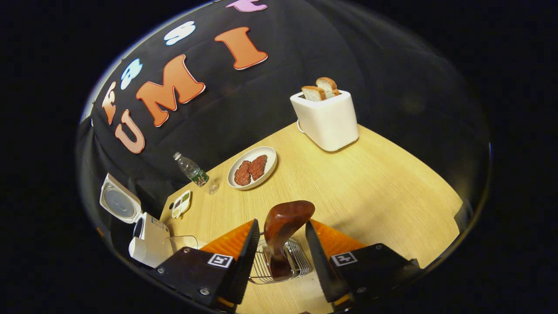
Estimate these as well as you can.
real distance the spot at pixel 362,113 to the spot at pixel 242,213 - 87.2 cm
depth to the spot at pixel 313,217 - 26.0 cm
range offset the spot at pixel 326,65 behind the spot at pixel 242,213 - 17.5 cm
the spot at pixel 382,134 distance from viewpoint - 68.6 cm
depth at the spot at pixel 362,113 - 71.8 cm
